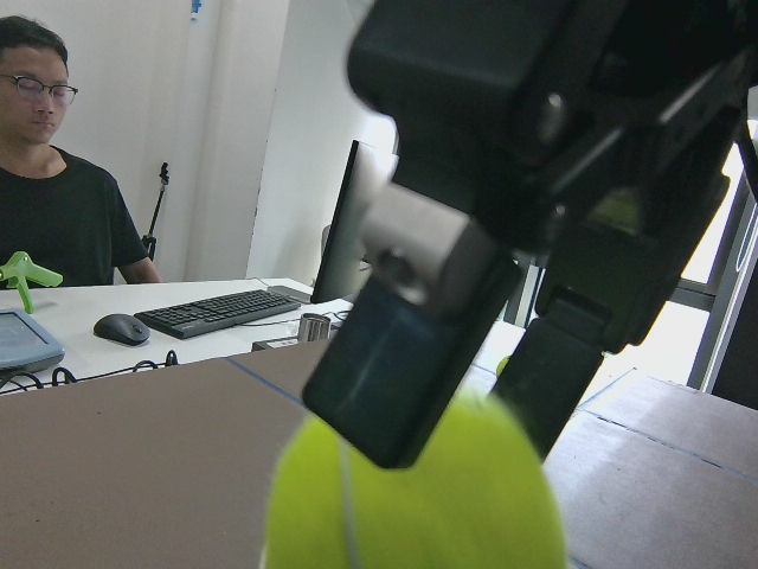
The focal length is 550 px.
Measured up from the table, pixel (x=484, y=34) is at 32.3 cm.
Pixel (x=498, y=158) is 30.8 cm above the table.
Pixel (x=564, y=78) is 32.0 cm above the table.
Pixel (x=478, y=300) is 28.6 cm above the table.
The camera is 30.3 cm above the table.
